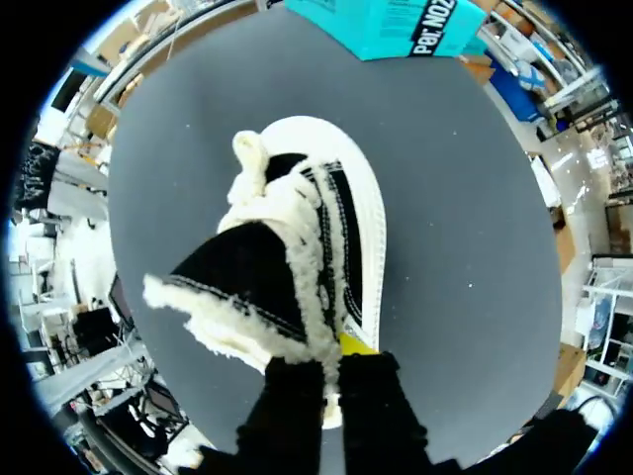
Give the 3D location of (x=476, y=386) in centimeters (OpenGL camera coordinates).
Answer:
(20.7, -18.9, -19.3)

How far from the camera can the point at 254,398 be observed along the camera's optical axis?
19.6 centimetres

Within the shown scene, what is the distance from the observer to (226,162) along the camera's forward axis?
0.20m

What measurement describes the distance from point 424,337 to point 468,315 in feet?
0.20

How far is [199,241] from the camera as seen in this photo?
7.81 inches

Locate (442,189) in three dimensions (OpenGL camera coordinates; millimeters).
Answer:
(124, 70, -197)

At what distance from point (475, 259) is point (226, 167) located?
0.30m

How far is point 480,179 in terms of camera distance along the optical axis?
0.20m

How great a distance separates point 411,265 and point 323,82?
247mm

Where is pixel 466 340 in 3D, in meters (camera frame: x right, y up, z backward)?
(0.163, -0.105, -0.194)

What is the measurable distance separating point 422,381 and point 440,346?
0.05 meters

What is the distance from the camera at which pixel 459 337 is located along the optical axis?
0.636 ft

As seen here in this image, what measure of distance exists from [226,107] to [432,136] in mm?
266

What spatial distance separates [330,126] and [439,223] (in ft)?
0.51

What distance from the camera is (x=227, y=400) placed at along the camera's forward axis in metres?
0.20

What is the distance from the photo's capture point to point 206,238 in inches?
7.81

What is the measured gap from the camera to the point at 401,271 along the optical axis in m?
0.20

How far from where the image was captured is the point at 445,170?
7.76 inches
